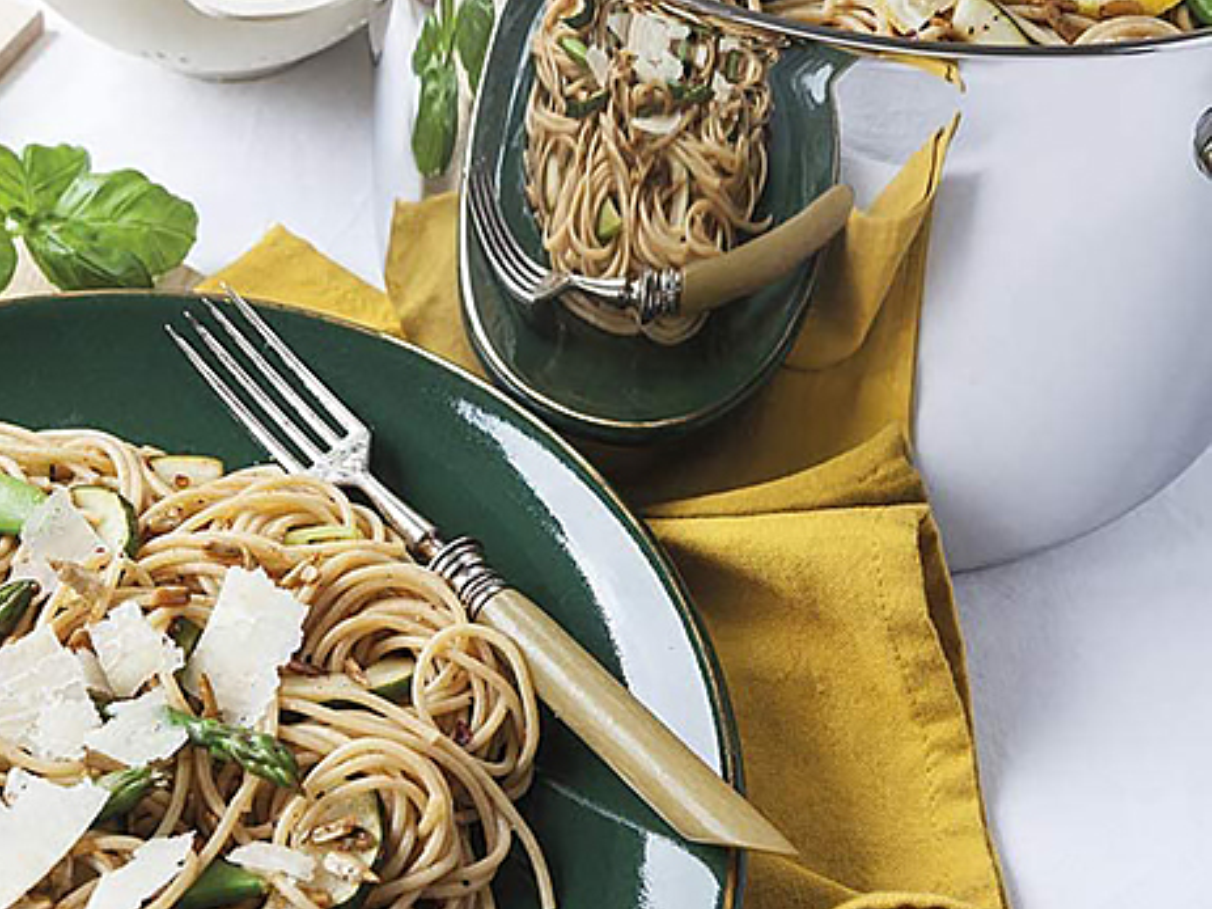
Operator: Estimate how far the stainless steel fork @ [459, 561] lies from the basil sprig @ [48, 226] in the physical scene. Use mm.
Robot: 158
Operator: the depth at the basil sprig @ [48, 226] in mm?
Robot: 832
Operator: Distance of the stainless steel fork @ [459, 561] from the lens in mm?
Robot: 752
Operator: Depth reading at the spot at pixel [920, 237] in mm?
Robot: 723
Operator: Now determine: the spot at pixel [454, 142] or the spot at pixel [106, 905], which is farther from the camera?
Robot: spot at pixel [454, 142]
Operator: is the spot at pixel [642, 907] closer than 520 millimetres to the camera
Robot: nope
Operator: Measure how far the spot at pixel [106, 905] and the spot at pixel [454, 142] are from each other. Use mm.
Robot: 208
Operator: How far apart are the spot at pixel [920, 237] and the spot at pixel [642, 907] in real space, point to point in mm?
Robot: 164
